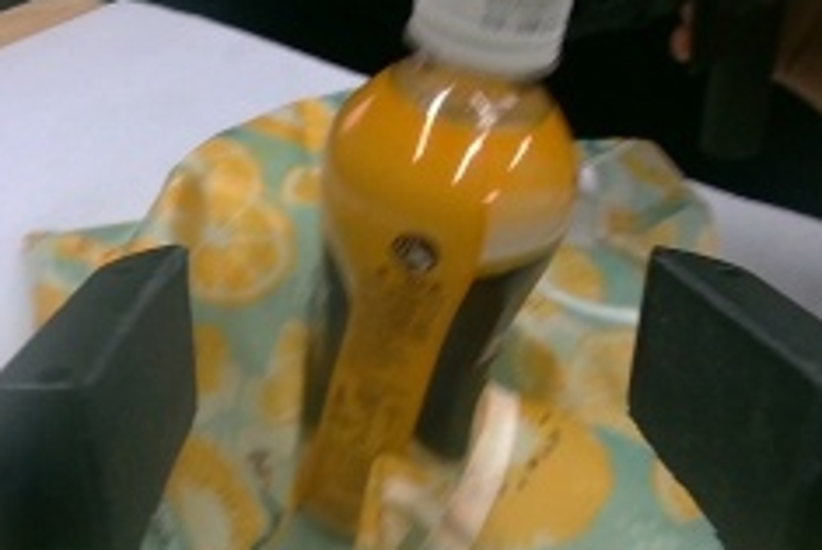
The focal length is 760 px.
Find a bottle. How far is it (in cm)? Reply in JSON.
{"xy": [452, 152], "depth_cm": 15.4}
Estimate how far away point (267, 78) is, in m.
0.467
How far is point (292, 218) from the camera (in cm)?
24.3
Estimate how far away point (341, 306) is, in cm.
18.4
